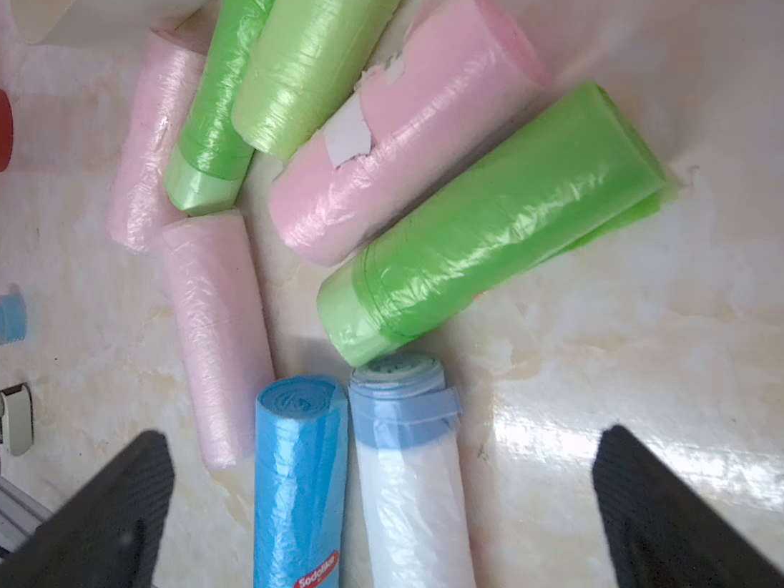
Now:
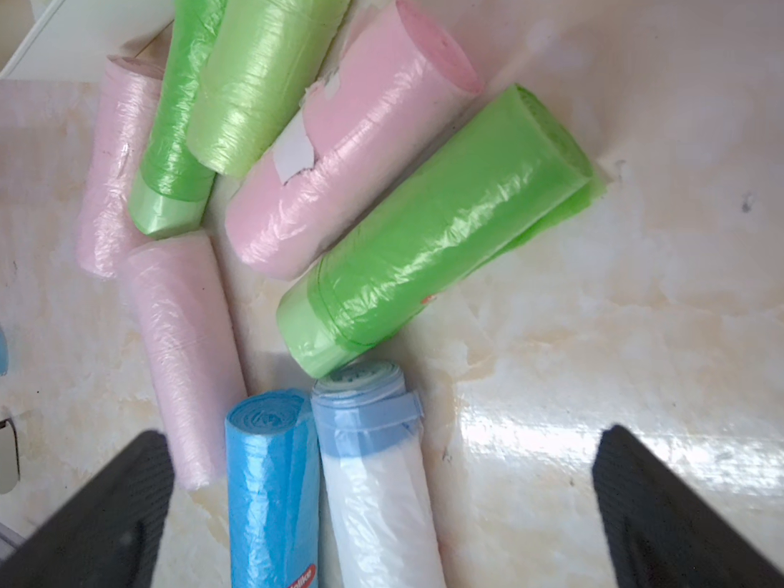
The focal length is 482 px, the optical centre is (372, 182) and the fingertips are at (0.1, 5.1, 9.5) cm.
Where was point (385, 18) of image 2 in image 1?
[455, 3]
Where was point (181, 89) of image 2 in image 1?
[227, 65]
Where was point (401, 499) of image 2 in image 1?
[438, 494]
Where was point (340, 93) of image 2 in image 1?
[403, 78]
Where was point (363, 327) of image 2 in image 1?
[410, 319]
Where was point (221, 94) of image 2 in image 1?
[272, 72]
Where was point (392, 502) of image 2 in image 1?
[428, 497]
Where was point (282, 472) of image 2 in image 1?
[313, 457]
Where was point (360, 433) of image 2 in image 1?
[401, 426]
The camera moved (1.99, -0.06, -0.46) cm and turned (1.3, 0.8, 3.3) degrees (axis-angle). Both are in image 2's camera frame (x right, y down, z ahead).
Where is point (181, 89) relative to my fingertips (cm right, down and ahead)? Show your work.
Match in image 1: (227, 65)
Lens distortion: small
With the camera's turn undone = (227, 65) rotated by (-1.3, -0.8, -3.3) degrees = (214, 85)
Disparity in x = 214 - 181 = 33 px
Pixels from centre = 214 - 372 = -158 px
Depth = (focal length * move right - pixels from centre * move ahead) / disparity = (482 * 1.99 - (-158) * (-0.46)) / 33 = (959.18 - 72.68) / 33 = 886.5 / 33 = 26.9 cm
Right of the camera: about -10.6 cm
Down from the camera: about -4.9 cm
From the fingertips = (right, down, depth) - fingertips = (-10.6, -4.9, 26.9) - (0.1, 5.1, 9.5) = (-10.7, -10.0, 17.4) cm
Between the fingers? no
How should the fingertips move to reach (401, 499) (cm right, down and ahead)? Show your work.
Match in image 1: (438, 494)
Lens distortion: small
With the camera's turn undone = (438, 494) rotated by (-1.3, -0.8, -3.3) degrees = (450, 505)
Disparity in x = 450 - 401 = 49 px
Pixels from centre = 450 - 372 = 78 px
Depth = (focal length * move right - pixels from centre * move ahead) / disparity = (482 * 1.99 - 78 * (-0.46)) / 49 = (959.18 - (-35.88)) / 49 = 995.06 / 49 = 20.3 cm
Right of the camera: about 1.2 cm
Down from the camera: about 12.4 cm
From the fingertips = (right, down, depth) - fingertips = (1.2, 12.4, 20.3) - (0.1, 5.1, 9.5) = (1.1, 7.3, 10.8) cm
Between the fingers? no
